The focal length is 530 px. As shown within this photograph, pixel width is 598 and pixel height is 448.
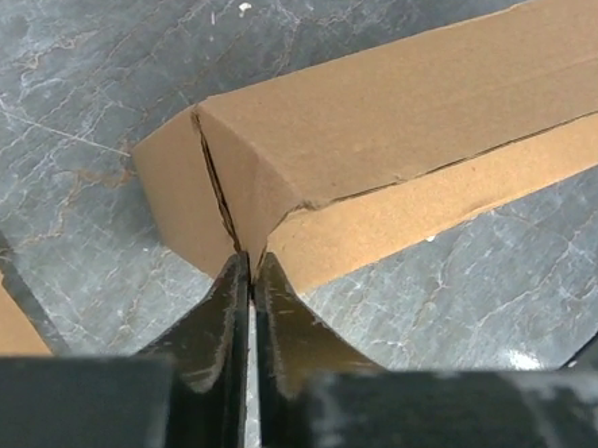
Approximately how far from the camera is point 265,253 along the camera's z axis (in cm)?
14.8

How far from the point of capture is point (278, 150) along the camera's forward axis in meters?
0.147

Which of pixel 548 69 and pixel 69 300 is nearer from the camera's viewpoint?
pixel 548 69

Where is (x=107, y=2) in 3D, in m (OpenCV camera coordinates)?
(-0.115, -0.133, 0.303)

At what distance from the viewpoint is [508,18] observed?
0.711 feet

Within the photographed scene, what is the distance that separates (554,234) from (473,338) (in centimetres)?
10.8

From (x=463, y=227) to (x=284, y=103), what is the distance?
262 mm

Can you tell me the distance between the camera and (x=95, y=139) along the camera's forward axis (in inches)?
11.86

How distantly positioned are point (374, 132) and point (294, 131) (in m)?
0.024

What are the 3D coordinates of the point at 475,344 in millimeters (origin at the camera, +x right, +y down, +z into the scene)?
(128, 88, 400)

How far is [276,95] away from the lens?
0.565ft

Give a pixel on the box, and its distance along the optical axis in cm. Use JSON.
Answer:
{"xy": [454, 131], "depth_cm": 16.3}

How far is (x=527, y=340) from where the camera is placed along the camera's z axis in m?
0.417

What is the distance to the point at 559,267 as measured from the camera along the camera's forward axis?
1.409ft

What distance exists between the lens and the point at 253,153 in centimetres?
14.7

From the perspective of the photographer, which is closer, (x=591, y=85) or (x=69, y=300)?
(x=591, y=85)

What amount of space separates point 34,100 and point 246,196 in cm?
20.0
